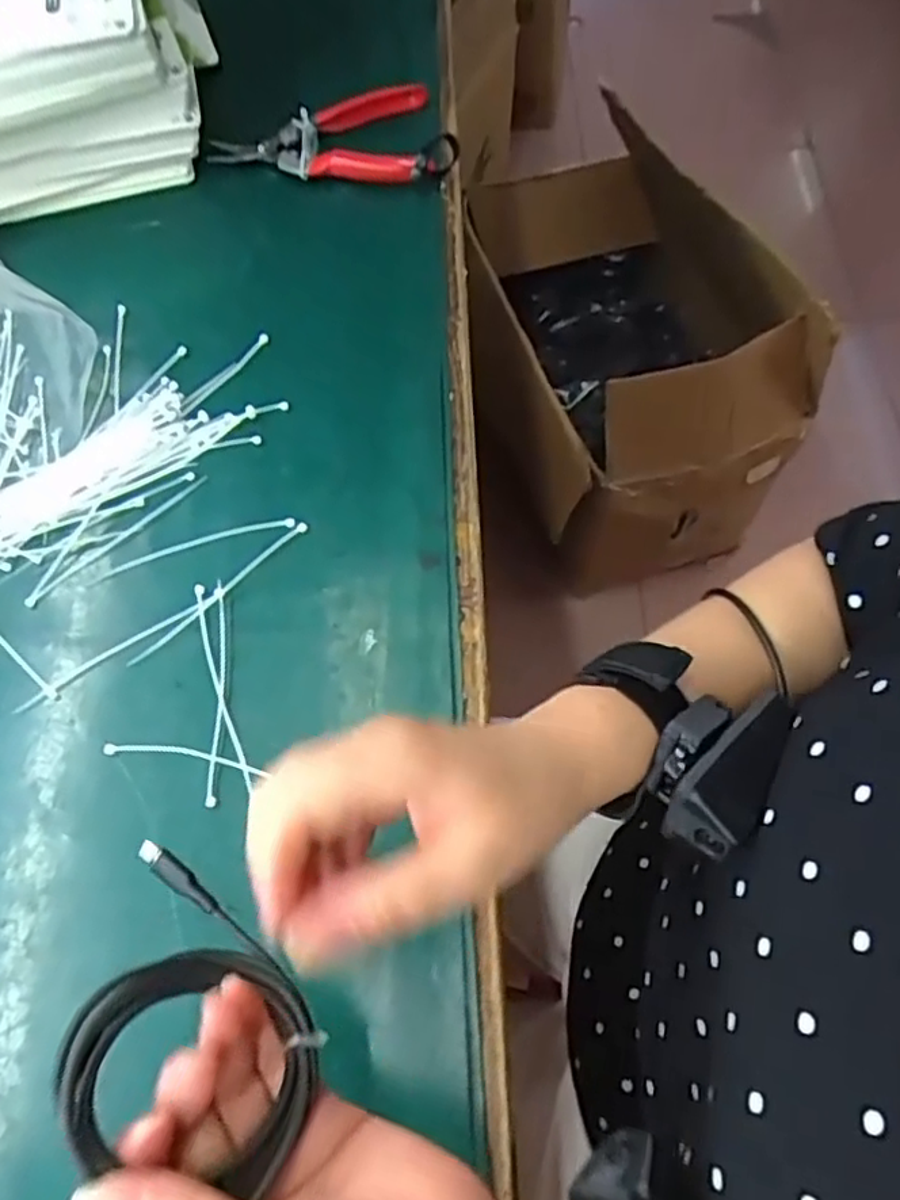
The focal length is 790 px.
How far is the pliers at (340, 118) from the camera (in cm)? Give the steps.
Opposite edges: (207, 145), (427, 104)
True size across the view ≈ 16.0 cm
Size in the image = √((427 - 207)² + (145 - 104)²) = 224 px
Depth = focal length × true size / size in the image = 790 × 16.0 / 224 = 56.4 cm
